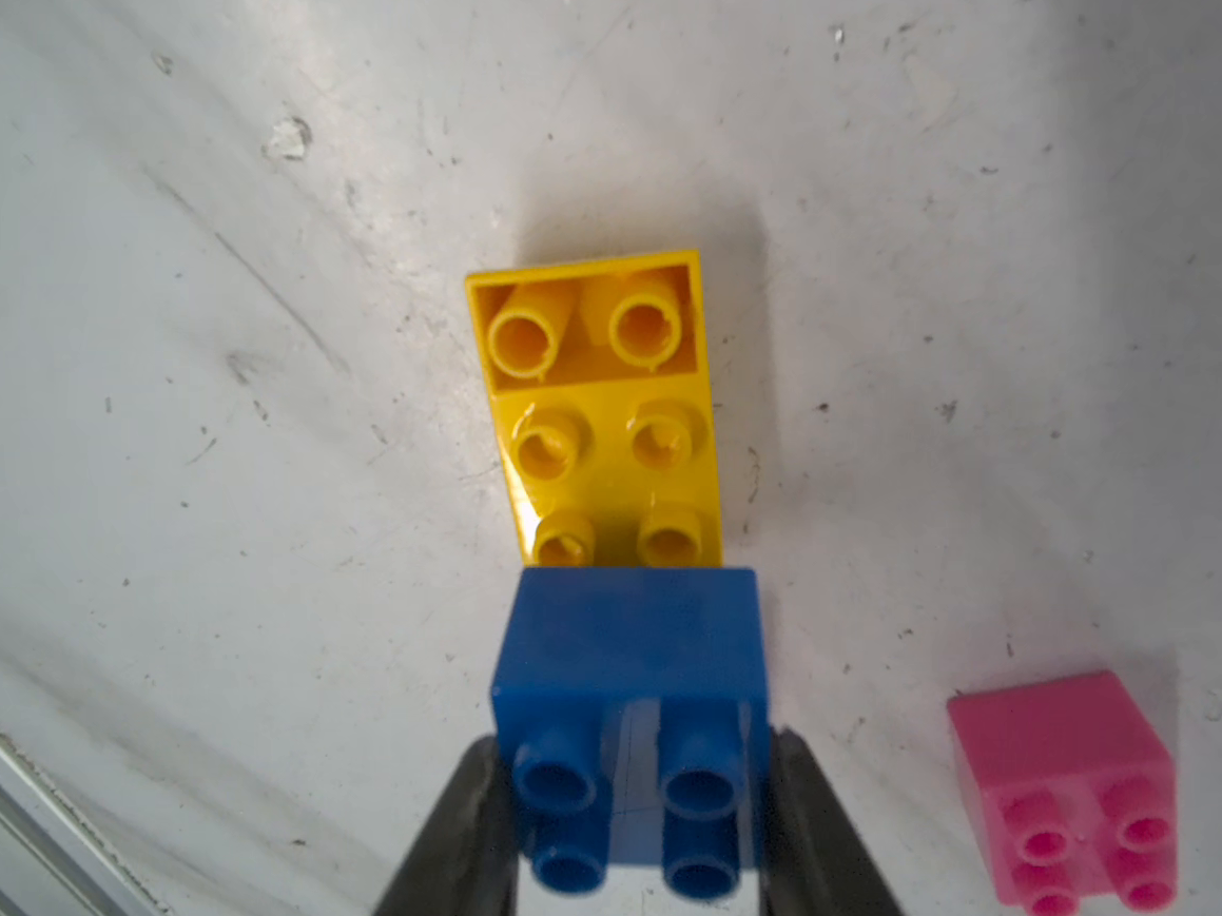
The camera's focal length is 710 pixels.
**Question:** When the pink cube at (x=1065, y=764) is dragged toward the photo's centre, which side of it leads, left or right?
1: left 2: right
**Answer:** 1

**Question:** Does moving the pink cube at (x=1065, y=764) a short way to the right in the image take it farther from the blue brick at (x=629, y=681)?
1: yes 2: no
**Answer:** 1

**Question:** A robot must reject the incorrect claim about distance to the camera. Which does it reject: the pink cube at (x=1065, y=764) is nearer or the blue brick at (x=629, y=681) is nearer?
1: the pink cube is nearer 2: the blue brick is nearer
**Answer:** 1

